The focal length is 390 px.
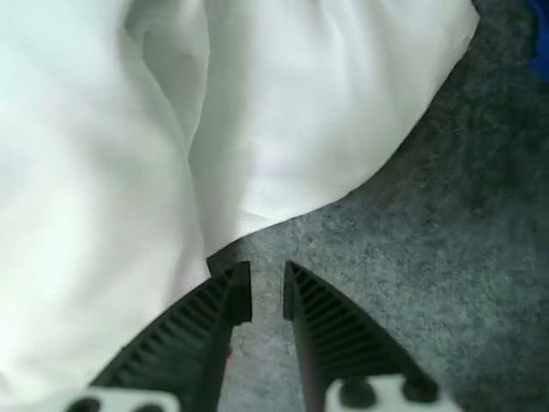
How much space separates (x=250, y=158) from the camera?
0.576 feet

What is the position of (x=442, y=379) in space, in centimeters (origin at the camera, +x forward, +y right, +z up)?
(17.6, 7.6, -7.8)

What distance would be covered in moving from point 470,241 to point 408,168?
41mm

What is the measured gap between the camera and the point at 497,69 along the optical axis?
0.159 meters

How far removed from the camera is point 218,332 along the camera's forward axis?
96 mm

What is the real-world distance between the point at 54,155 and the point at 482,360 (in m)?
0.185

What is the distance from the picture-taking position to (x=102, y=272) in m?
0.130

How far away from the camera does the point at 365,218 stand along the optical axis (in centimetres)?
17.7

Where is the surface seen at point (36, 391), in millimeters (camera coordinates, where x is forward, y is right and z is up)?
(151, -92, -72)

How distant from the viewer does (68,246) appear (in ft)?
0.401

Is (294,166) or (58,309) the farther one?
(294,166)

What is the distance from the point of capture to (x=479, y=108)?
0.162m

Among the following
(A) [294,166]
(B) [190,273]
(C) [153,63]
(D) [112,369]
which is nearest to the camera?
(D) [112,369]

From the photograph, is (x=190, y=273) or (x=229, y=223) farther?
(x=229, y=223)

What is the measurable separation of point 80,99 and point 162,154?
1.07 inches

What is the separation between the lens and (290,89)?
0.536ft

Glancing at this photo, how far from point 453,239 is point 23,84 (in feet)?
0.541
